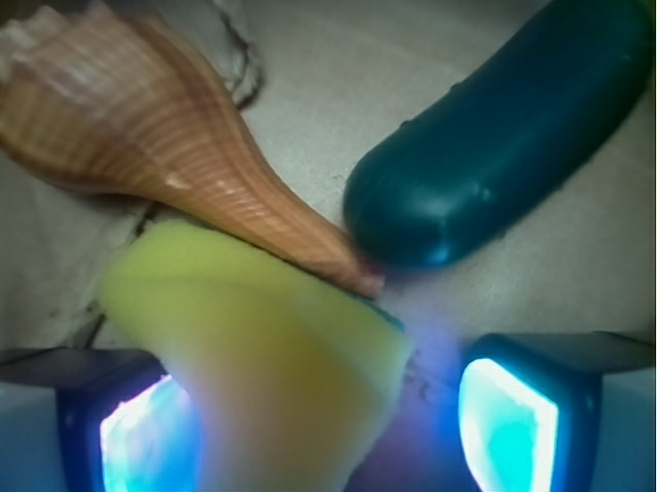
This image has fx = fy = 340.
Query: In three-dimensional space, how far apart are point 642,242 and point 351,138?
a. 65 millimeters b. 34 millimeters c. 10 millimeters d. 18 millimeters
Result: a.
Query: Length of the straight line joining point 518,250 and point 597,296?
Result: 20 millimeters
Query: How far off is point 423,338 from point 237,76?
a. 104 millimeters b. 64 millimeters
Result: b.
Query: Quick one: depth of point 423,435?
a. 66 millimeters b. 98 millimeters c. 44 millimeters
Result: a.
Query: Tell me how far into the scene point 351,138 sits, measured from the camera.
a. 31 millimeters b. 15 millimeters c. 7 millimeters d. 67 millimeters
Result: d.
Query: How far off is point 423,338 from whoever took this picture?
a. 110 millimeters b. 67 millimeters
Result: b.
